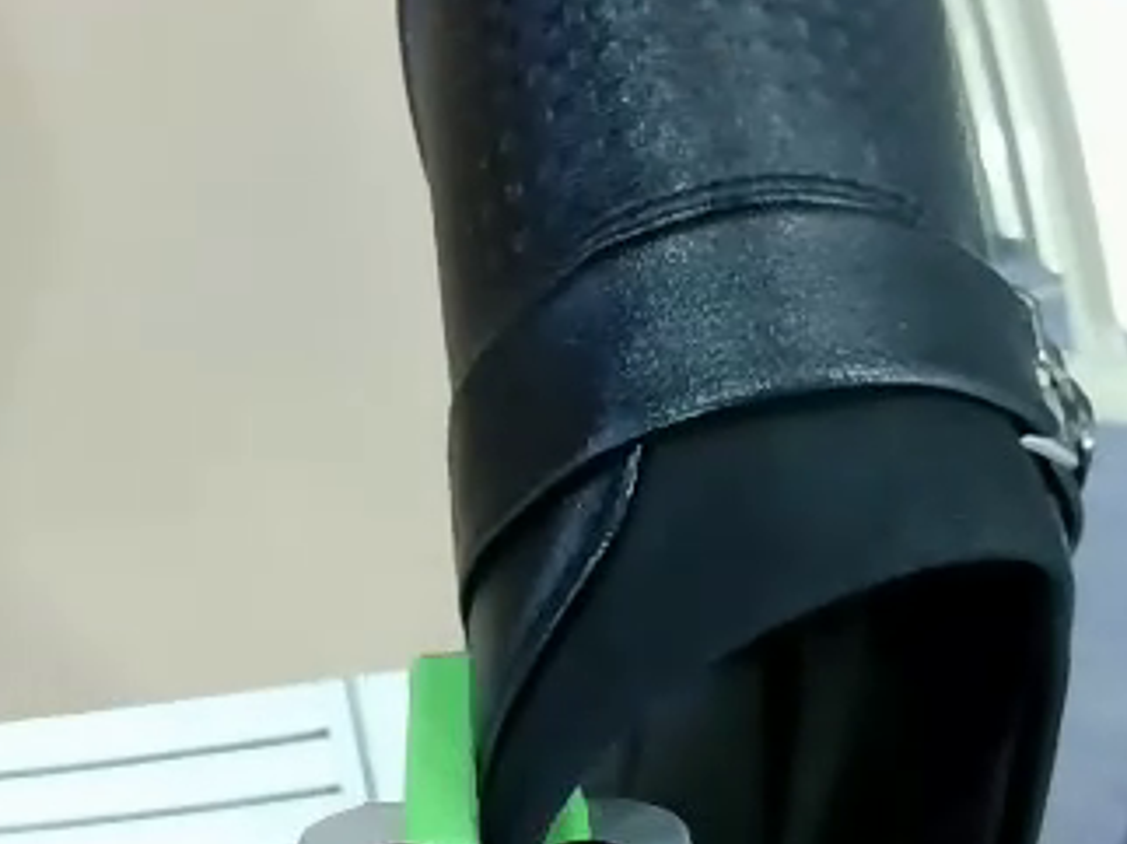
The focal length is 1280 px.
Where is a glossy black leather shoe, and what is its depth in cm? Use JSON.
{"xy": [761, 523], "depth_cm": 10.7}
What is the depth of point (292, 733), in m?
0.59
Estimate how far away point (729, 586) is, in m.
0.11
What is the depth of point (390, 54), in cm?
41.9
